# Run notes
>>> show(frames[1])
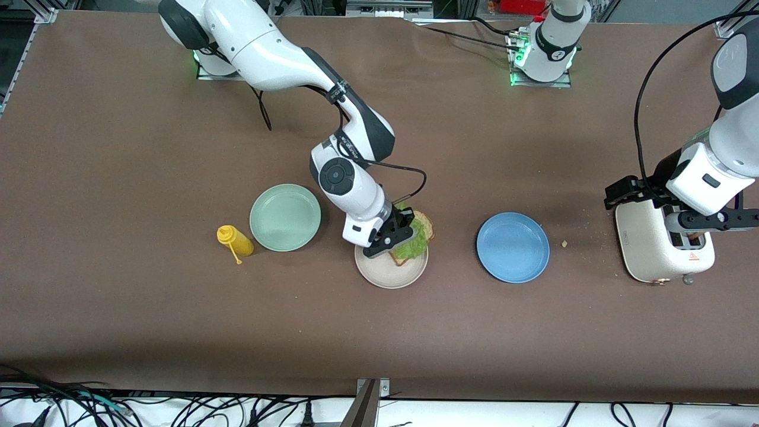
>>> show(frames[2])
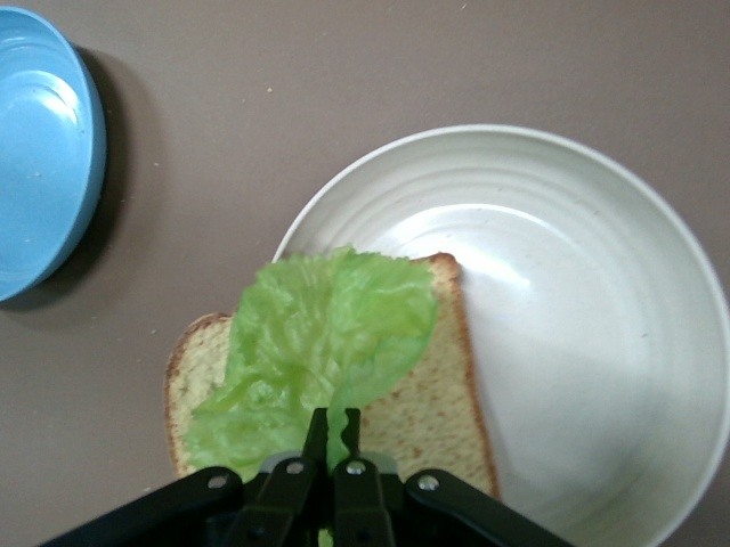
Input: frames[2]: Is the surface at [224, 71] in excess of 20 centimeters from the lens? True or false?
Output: True
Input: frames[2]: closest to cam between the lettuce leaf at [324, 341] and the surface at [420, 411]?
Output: The nearer to the camera, of the lettuce leaf at [324, 341] and the surface at [420, 411], is the lettuce leaf at [324, 341].
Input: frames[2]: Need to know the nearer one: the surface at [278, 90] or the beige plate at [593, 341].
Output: Of the surface at [278, 90] and the beige plate at [593, 341], nearest the camera position is the beige plate at [593, 341].
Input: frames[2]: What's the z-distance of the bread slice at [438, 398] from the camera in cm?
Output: The image puts the bread slice at [438, 398] at a depth of 18.8 centimeters.
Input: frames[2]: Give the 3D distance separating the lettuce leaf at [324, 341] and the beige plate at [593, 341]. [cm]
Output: The 3D distance between the lettuce leaf at [324, 341] and the beige plate at [593, 341] comes to 11.6 centimeters.
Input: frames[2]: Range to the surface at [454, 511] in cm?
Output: The distance from the camera to the surface at [454, 511] is 9.9 centimeters.
